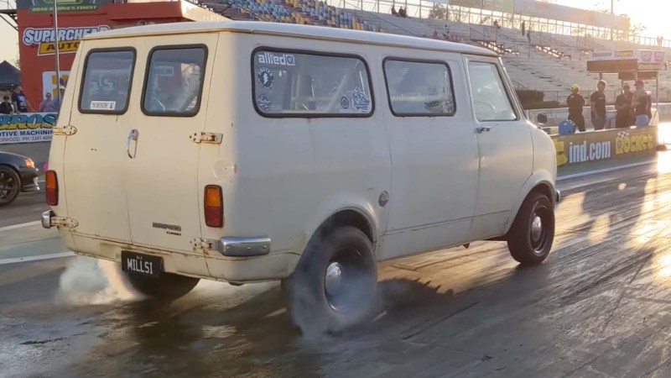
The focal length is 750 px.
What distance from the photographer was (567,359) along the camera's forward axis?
193 inches

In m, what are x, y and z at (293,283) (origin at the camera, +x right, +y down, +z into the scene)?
(-0.29, 0.65, 5.15)

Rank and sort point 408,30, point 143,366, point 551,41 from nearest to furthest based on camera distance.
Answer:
point 143,366
point 408,30
point 551,41

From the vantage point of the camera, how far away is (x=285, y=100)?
5055 millimetres

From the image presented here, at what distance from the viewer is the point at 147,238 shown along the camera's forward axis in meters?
5.15

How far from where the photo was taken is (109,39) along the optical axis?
18.0 feet

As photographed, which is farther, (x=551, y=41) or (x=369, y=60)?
(x=551, y=41)

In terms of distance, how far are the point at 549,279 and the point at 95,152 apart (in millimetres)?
4238

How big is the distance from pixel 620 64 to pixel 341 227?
22111 millimetres

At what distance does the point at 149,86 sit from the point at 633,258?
525cm

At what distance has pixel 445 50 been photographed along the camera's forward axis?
635 centimetres

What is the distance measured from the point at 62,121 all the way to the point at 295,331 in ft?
7.67

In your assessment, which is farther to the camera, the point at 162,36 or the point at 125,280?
the point at 125,280

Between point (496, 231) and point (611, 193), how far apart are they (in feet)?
21.5

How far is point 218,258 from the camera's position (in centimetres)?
485

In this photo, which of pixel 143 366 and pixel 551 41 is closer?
pixel 143 366

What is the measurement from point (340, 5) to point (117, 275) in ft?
128

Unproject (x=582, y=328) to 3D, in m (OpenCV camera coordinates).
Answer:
(1.83, 1.03, 5.55)

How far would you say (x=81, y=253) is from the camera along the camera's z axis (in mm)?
5594

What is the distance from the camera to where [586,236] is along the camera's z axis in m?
8.98

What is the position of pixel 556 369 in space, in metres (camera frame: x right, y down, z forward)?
(1.40, 1.14, 4.75)

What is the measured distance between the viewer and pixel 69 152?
17.9 feet

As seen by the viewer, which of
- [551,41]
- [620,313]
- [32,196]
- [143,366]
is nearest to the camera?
[143,366]
